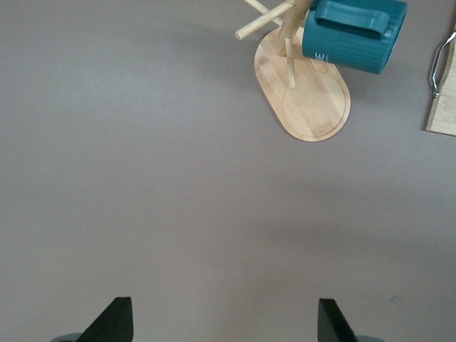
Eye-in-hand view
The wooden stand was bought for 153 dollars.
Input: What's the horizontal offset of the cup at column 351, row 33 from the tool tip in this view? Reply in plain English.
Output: The left/right gap between the gripper fingers and the cup at column 351, row 33 measures 124 mm right.
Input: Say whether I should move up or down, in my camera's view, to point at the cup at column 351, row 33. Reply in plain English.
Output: As shown by the wrist cam, the gripper reaches the cup at column 351, row 33 in aim by moving up.
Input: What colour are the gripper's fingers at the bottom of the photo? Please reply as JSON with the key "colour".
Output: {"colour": "black"}
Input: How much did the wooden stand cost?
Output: The wooden stand cost 153 dollars.
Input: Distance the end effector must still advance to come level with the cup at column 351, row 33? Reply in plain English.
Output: Only counting the approach direction, the cup at column 351, row 33 is forward of the fingertip plane by 191 mm.
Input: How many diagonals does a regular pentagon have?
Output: Five diagonals
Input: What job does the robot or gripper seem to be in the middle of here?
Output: It seems to be handling a mug at a wooden mug stand, either hanging it up or taking it off.
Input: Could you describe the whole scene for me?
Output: A plain grey surface fills most of the view, with two black gripper fingers at the bottom edge. Near the top, a teal mug is at a light wooden stand with pegs and a rounded base. At the right edge, part of a wooden item with a metal handle is visible.
